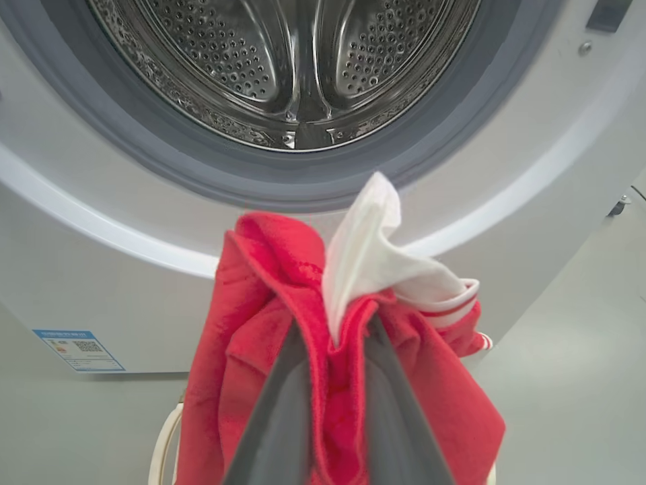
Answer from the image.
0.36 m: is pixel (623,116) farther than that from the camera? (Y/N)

N

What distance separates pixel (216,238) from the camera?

0.308 m

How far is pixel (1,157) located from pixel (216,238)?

0.165 m

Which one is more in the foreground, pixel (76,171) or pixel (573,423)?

pixel (76,171)

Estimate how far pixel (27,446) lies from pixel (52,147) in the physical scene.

0.335 m

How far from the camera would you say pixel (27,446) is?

0.339 m

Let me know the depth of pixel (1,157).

0.240 m

